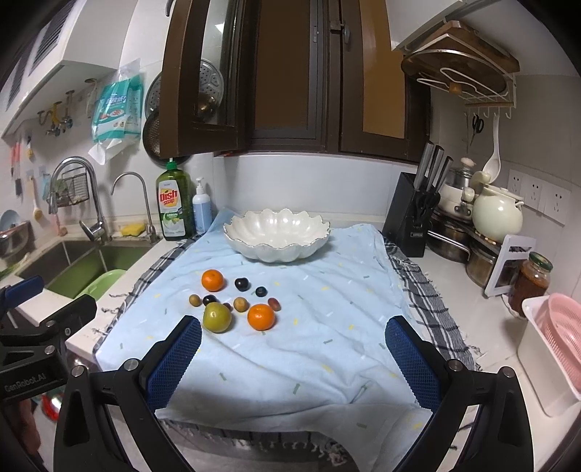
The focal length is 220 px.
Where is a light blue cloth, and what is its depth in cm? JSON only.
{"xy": [323, 372], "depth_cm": 25.7}
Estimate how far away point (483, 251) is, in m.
0.420
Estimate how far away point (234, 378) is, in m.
0.248
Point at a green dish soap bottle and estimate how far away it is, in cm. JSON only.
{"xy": [176, 212], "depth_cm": 60.7}
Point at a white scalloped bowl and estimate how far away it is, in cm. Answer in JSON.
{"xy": [267, 236], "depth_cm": 66.3}
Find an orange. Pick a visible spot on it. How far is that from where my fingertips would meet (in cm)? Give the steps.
Where the fingertips would meet: at (295, 311), depth ≈ 12.9 cm
Orange: at (261, 318), depth ≈ 33.1 cm
Ahead = object depth − fingertip depth = 33.1 − 12.9 = 20.2 cm
Right of the fingertips ≈ -5.1 cm
Down from the fingertips ≈ 7.0 cm
Straight-line distance = √(ahead² + right² + down²) = √(20.2² + (-5.1)² + 7.0²) = 22.0 cm
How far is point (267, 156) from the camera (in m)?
0.647
